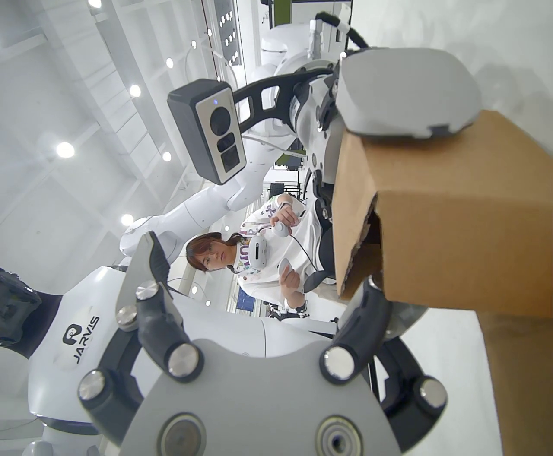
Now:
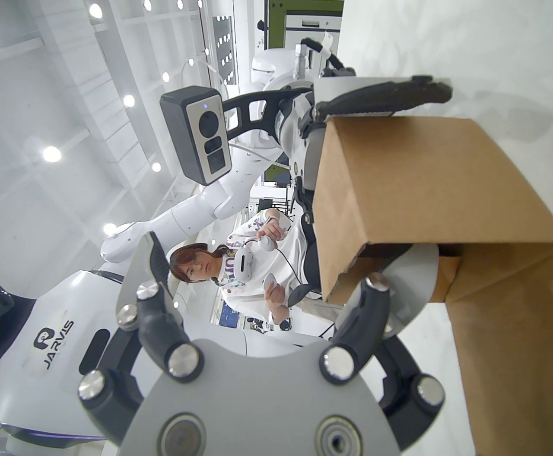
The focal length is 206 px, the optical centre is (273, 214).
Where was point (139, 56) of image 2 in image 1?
[142, 43]
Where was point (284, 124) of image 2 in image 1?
[301, 112]
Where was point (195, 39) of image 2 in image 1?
[197, 20]
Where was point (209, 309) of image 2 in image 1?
[226, 294]
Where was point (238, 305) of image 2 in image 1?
[254, 291]
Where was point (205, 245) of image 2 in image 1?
[219, 234]
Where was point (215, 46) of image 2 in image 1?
[218, 26]
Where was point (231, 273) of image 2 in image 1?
[246, 260]
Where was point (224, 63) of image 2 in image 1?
[228, 43]
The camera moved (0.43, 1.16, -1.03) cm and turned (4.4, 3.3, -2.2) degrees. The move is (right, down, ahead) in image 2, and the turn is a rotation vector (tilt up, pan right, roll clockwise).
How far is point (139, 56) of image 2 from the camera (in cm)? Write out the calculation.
Match in image 1: (142, 43)
Lens distortion: too large to triangulate
Estimated depth ~ 398.2 cm
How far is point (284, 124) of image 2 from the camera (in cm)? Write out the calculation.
Match in image 1: (301, 112)
Lens distortion: small
With the camera's turn undone = (301, 112) rotated by (-4.4, -3.3, 2.2) degrees = (292, 132)
Shift in x = 292 - 284 = 8 px, too small to triangulate
Estimated depth ~ 18.7 cm
